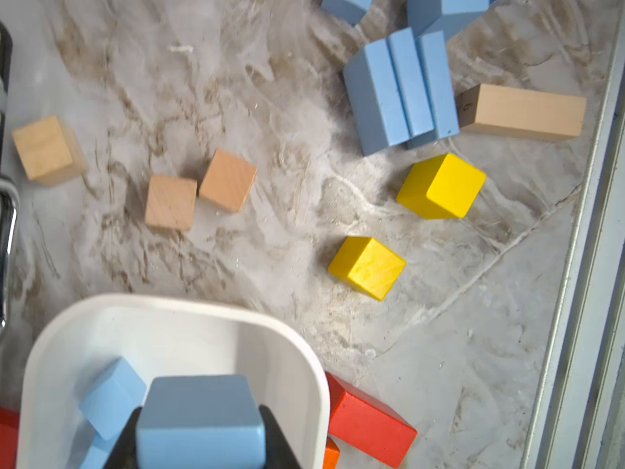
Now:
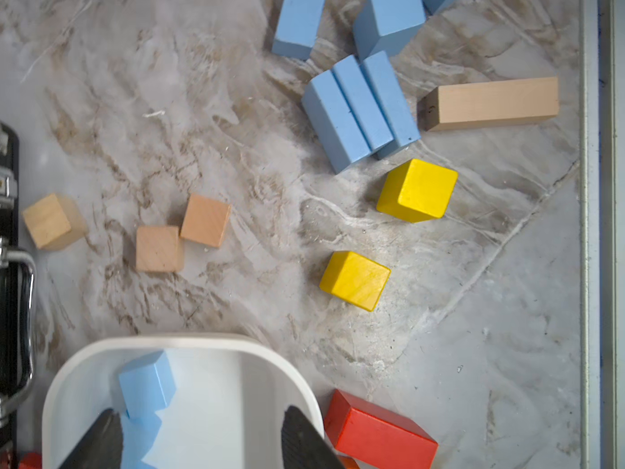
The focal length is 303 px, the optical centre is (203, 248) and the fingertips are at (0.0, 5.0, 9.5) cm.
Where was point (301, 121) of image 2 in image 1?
[339, 92]
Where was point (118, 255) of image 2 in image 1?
[119, 203]
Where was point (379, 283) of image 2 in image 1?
[393, 274]
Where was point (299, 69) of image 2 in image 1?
[345, 33]
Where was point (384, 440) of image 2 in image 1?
[371, 425]
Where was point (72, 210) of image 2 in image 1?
[73, 141]
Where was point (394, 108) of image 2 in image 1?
[440, 96]
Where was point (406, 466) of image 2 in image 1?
[385, 450]
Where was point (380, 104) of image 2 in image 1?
[428, 89]
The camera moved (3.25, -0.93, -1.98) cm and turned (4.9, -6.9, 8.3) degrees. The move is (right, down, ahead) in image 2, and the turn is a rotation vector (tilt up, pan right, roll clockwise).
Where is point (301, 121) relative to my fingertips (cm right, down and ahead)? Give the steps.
Same point in image 1: (339, 92)
Lens distortion: small
Without the rotation = (339, 92) rotated by (-4.9, 6.9, -8.3) degrees = (355, 95)
Shift in x = 355 - 301 = 54 px
Pixels from centre = 355 - 203 = 152 px
Depth = (focal length * move right - pixels from centre * move ahead) / shift = (303 * 3.25 - 152 * (-1.98)) / 54 = (984.75 - (-300.96)) / 54 = 1285.71 / 54 = 23.8 cm
Right of the camera: about 7.8 cm
Down from the camera: about -9.4 cm
Offset = (right, down, depth) - fingertips = (7.8, -9.4, 23.8) - (0.0, 5.0, 9.5) = (7.8, -14.4, 14.3) cm
Would closing now pinch that exact spot? no
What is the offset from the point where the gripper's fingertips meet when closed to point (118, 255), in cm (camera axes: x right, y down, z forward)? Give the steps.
Same point in image 1: (119, 203)
Lens distortion: small
Without the rotation = (119, 203) rotated by (-4.9, 6.9, -8.3) degrees = (154, 240)
Shift in x = 154 - 118 = 36 px
Pixels from centre = 154 - 203 = -49 px
Depth = (focal length * move right - pixels from centre * move ahead) / shift = (303 * 3.25 - (-49) * (-1.98)) / 36 = (984.75 - 97.02) / 36 = 887.73 / 36 = 24.7 cm
Right of the camera = (x - centre x) * depth / focal length = (118 - 203) * 24.7 / 303 = -6.9 cm
Down from the camera = (y - centre y) * depth / focal length = (255 - 248) * 24.7 / 303 = 0.6 cm
Offset = (right, down, depth) - fingertips = (-6.9, 0.6, 24.7) - (0.0, 5.0, 9.5) = (-6.9, -4.4, 15.2) cm
Would closing now pinch that exact spot? no
